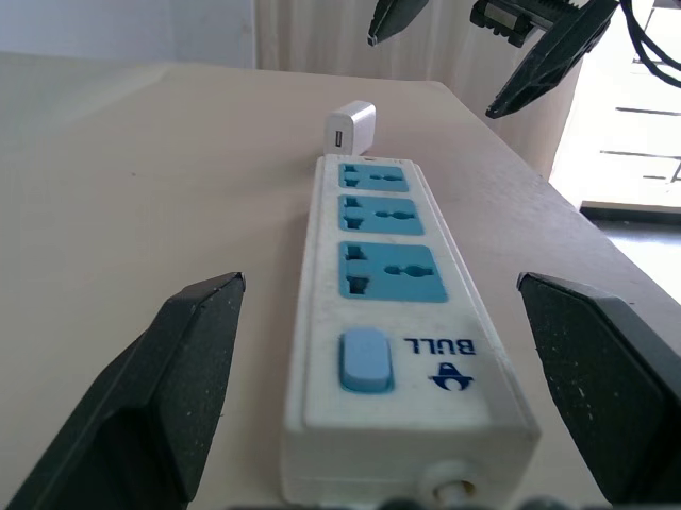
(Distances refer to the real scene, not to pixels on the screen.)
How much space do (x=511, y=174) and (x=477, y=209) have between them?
0.08m

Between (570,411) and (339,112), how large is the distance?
25.1 cm

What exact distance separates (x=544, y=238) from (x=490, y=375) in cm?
16.0

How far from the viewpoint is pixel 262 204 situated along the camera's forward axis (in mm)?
241

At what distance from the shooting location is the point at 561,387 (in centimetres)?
8.5

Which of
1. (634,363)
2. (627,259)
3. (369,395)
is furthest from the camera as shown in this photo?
(627,259)

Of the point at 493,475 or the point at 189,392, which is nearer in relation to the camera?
the point at 189,392

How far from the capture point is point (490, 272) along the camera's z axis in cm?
19.9

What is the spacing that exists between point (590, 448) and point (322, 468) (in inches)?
2.09

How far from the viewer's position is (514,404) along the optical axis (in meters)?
0.09

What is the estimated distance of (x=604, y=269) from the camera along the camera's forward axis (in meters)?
0.21

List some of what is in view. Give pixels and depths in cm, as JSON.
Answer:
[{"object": "white charger", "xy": [350, 126], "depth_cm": 29.1}]

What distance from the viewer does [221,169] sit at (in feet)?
0.92

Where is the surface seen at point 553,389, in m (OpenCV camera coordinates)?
(0.045, 0.028, 0.088)

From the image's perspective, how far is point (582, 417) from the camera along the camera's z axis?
0.255 feet

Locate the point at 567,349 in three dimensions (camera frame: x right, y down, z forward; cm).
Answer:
(4.5, 1.8, 8.2)

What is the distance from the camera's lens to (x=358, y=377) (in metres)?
0.09

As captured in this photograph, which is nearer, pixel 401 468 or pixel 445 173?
pixel 401 468
